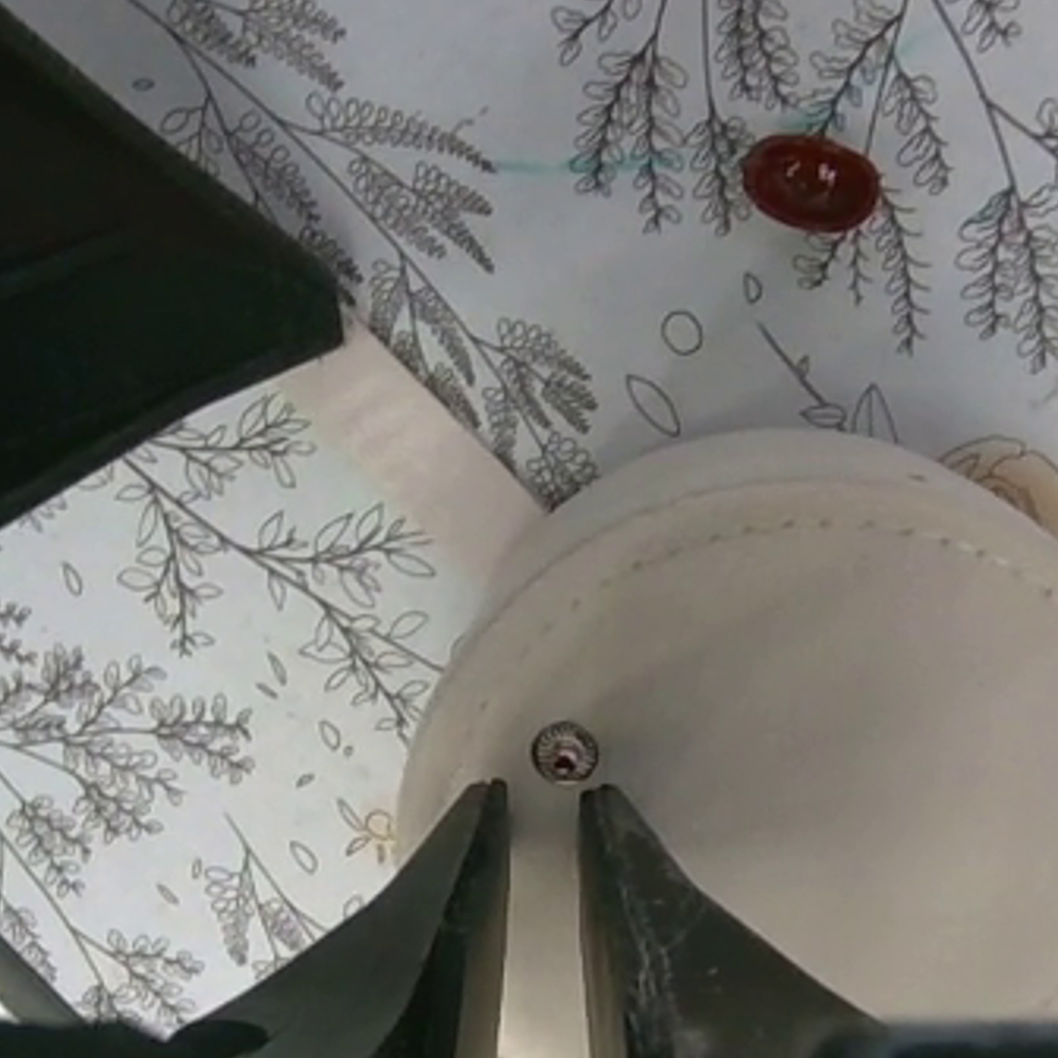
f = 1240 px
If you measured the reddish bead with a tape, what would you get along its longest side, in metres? 0.018 m.
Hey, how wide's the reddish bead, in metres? 0.013 m.
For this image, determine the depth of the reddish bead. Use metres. 0.168 m.
